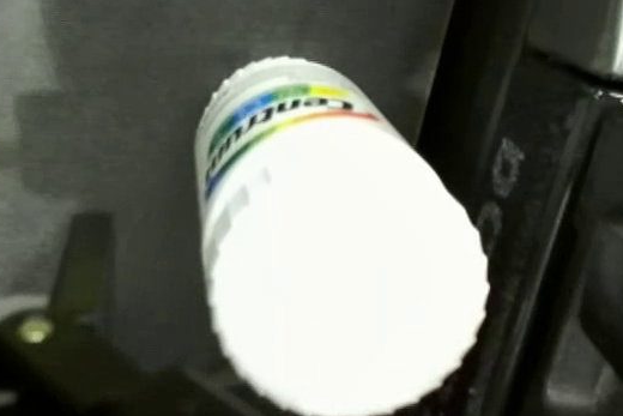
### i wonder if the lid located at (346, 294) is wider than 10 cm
Nope.

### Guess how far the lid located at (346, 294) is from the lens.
About 170 mm.

